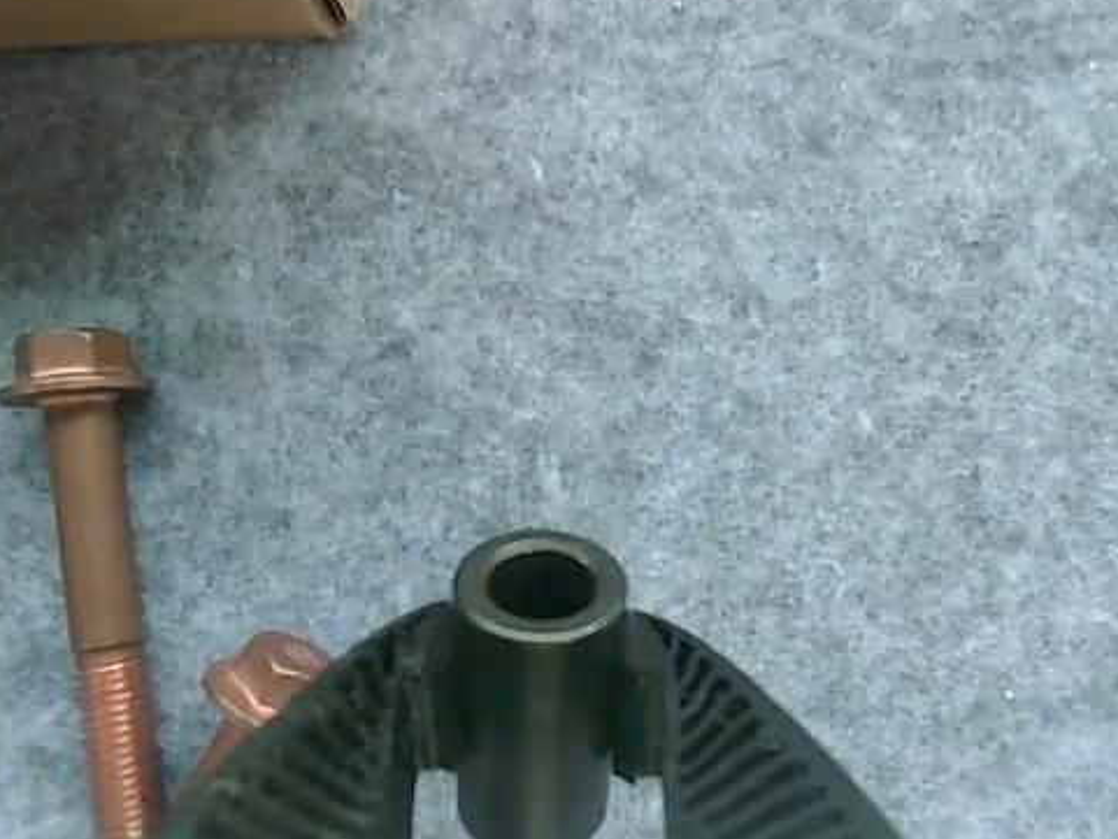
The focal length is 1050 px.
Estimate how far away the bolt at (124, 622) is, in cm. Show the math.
Actual span ≈ 6.8 cm
Edges: (59, 330), (163, 797)
Span in the image = √((163 − 59)² + (797 − 330)²) = 478 px
Distance = focal length × actual span ÷ span in the image = 1050 × 6.8 ÷ 478 = 14.9 cm
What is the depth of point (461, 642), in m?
0.11
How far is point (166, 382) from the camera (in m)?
0.16
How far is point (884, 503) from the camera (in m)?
0.15
